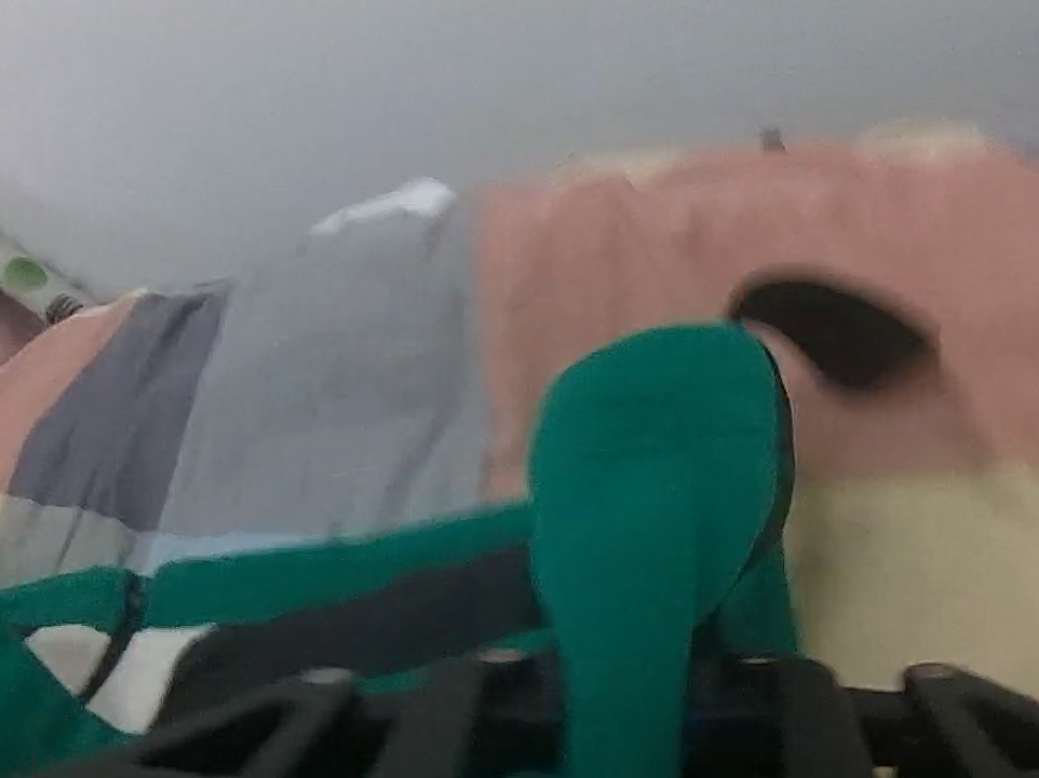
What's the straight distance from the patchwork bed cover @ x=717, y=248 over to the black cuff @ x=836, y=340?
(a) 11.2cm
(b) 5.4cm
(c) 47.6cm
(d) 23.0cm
b
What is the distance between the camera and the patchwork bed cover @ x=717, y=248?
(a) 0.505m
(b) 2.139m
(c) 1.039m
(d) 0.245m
d
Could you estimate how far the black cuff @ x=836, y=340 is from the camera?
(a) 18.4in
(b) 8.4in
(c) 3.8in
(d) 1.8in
b
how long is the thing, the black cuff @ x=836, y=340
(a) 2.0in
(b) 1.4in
a
